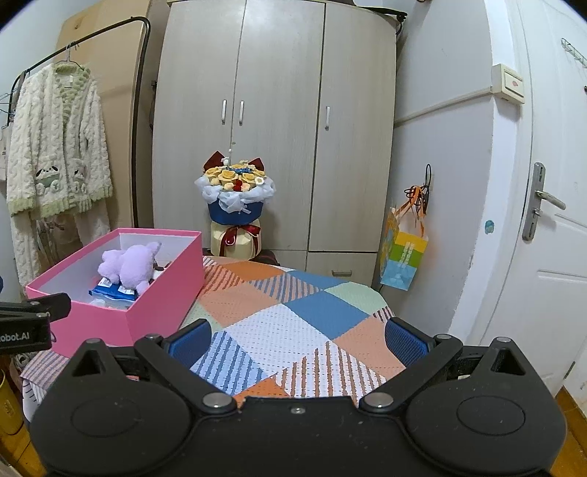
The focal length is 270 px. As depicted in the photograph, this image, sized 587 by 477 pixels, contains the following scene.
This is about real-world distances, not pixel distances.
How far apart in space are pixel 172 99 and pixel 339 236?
966 mm

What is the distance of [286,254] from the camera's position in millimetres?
1236

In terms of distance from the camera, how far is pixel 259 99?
97.5 cm

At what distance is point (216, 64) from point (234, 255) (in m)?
0.808

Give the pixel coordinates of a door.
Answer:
(550, 220)

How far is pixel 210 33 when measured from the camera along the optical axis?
2.705 ft

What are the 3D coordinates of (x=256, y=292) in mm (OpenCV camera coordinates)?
(-79, 65, 535)

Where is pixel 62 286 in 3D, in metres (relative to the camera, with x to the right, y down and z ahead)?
(-0.380, 0.042, 0.322)

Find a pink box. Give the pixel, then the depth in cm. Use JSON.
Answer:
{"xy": [147, 305], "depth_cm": 28.7}

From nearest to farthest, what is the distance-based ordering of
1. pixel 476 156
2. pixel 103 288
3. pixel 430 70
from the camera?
pixel 103 288 < pixel 476 156 < pixel 430 70

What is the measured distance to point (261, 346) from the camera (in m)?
0.387

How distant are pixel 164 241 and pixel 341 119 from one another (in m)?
0.901

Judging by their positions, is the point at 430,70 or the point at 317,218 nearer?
the point at 430,70

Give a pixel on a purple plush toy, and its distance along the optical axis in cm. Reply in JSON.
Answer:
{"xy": [128, 264], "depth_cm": 37.8}

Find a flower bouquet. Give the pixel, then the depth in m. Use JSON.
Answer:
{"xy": [235, 198], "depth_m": 0.838}

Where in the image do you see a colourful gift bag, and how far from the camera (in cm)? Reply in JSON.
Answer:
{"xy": [402, 253], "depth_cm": 81.9}

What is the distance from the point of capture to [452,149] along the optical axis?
68.5 cm

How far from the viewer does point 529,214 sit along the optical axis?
53.9 centimetres

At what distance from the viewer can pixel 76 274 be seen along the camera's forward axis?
36.1 cm

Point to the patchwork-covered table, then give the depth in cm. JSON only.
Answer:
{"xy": [294, 316], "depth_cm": 46.6}

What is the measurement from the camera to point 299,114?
3.341 feet

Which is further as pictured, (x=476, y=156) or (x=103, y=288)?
(x=476, y=156)

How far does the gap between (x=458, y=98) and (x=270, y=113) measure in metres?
0.720
